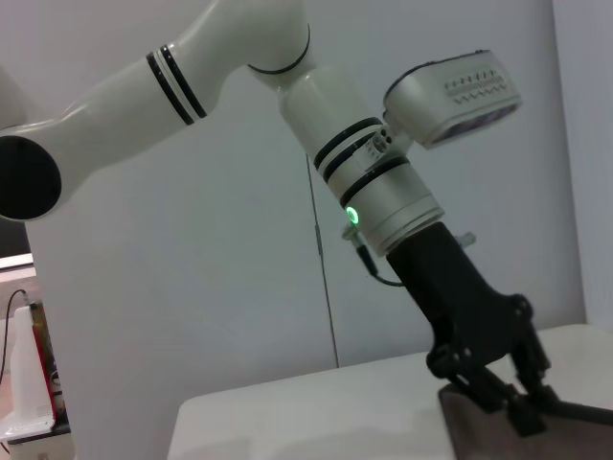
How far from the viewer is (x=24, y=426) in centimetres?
217.0

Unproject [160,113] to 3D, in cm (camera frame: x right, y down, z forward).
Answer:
(-11.5, -8.9, 43.9)

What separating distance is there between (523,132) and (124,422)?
2.345ft

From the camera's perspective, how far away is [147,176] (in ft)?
2.611

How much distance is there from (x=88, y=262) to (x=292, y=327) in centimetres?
30.1

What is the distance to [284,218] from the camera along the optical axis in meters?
0.827

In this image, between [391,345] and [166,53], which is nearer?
[166,53]

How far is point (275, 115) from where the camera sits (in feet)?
2.626

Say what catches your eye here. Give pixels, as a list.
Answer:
- case [469,425]

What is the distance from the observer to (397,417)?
0.677 m

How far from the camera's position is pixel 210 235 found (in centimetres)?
82.0

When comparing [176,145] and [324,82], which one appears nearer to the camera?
[324,82]

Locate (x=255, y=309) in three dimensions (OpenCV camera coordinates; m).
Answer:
(-0.084, 0.113, 0.845)

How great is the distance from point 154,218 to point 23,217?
1.257 feet

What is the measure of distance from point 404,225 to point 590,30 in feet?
1.651

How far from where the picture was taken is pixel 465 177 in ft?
2.779

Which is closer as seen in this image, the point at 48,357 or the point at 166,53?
the point at 166,53

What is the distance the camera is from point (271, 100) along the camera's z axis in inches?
31.31
